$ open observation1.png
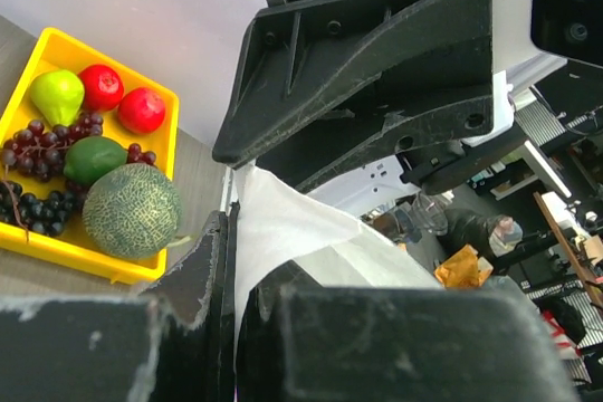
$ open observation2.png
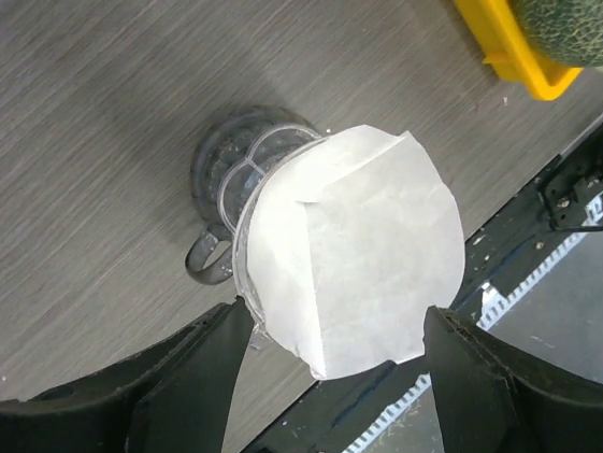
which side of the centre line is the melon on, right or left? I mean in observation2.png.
Right.
